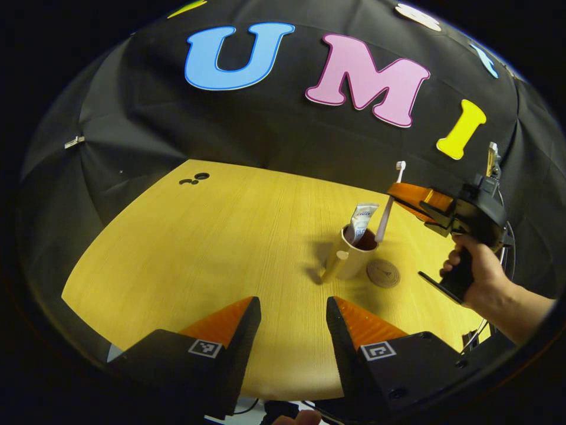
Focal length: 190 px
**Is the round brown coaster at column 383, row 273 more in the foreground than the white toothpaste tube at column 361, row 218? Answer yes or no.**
No.

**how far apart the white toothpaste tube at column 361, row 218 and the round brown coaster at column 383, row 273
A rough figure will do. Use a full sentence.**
The white toothpaste tube at column 361, row 218 and the round brown coaster at column 383, row 273 sit about 199 mm from each other.

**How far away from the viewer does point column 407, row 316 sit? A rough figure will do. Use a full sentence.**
Looking through the camera, point column 407, row 316 is about 276 mm away.

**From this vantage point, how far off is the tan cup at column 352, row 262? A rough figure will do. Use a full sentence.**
Looking through the camera, the tan cup at column 352, row 262 is about 321 mm away.

